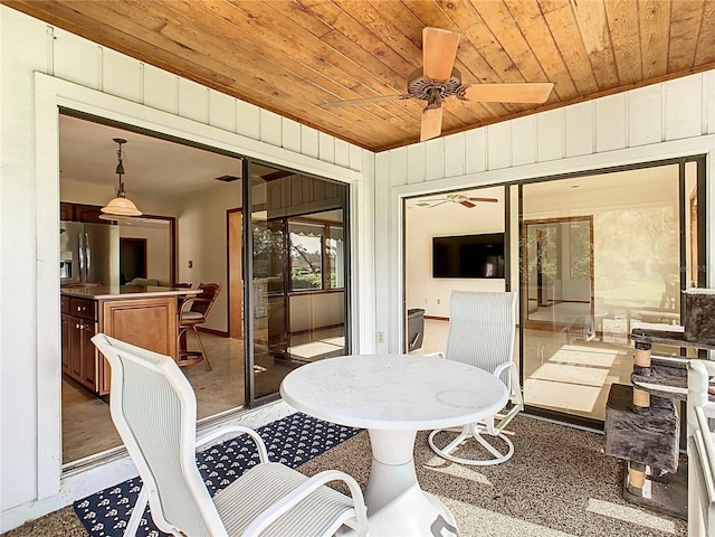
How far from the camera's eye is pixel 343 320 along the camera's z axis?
13.0 ft

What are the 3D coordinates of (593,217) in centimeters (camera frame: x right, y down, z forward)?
(187, -40, 302)

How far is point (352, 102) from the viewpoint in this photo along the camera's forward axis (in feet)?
7.38

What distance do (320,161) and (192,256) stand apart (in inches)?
174

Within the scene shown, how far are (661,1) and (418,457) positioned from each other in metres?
2.78

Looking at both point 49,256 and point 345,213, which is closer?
point 49,256

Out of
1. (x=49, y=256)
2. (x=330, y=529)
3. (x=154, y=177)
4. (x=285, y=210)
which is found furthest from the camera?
(x=154, y=177)

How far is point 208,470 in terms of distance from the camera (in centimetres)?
234

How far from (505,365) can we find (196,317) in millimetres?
3295

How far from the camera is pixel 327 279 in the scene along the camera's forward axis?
12.8 ft

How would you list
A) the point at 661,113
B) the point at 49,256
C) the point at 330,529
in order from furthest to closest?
the point at 661,113
the point at 49,256
the point at 330,529

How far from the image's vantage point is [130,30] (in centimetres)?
206

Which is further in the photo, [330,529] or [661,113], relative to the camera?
[661,113]

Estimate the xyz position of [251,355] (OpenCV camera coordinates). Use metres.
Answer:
(-0.84, 0.69, 3.02)

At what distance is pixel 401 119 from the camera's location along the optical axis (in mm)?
3289

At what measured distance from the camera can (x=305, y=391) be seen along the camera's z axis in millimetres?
1570

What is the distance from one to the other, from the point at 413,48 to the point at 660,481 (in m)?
2.83

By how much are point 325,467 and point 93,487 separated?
128 centimetres

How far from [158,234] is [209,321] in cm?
237

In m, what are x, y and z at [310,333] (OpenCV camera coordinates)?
(-0.47, 0.65, 3.81)

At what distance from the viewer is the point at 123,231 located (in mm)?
7328

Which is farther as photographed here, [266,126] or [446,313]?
[446,313]

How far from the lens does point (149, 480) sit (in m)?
1.10
